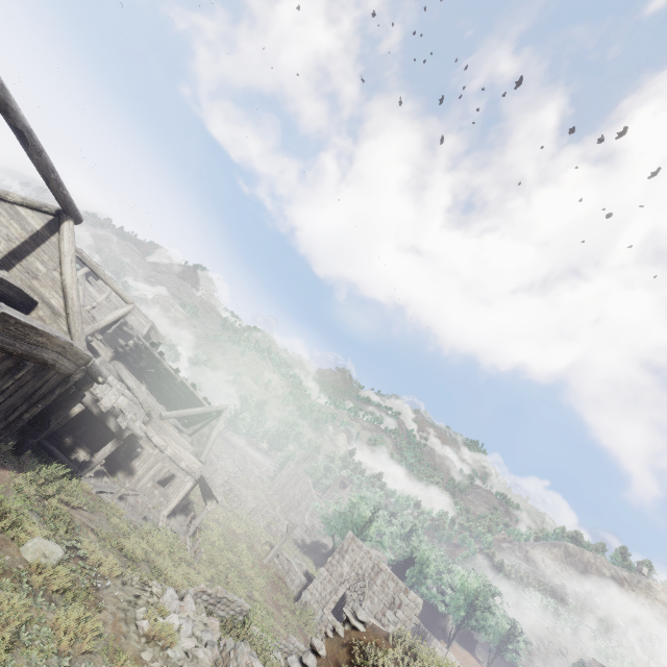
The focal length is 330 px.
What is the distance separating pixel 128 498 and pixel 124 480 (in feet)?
3.97

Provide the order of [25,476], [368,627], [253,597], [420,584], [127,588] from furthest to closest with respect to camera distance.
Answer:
[420,584]
[253,597]
[25,476]
[127,588]
[368,627]

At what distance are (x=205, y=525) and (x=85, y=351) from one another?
752 inches

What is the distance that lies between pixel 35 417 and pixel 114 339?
19.0m

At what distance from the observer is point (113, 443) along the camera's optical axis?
49.7ft

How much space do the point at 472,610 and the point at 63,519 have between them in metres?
51.4

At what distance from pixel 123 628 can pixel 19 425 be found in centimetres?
664

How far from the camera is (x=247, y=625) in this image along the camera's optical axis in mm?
11344

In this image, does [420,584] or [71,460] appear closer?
[71,460]

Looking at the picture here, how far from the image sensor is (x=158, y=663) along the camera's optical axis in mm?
6602

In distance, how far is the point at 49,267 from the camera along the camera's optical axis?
1080cm

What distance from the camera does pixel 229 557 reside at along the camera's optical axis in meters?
21.2

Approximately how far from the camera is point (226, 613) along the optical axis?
460 inches

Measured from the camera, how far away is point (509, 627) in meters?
48.0

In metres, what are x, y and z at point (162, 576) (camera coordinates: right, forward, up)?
(-5.61, 10.92, -7.97)

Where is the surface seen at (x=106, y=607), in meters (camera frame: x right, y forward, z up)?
(-4.87, 7.17, -5.88)

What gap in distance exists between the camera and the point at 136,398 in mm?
17484

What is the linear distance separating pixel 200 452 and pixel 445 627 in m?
53.5

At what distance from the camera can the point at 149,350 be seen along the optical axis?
22672mm

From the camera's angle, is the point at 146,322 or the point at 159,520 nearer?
the point at 159,520

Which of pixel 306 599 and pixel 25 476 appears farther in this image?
pixel 306 599

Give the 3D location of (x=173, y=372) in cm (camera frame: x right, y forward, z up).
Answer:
(-1109, 2312, -271)

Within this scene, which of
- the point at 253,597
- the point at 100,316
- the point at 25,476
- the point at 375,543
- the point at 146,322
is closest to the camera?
the point at 25,476
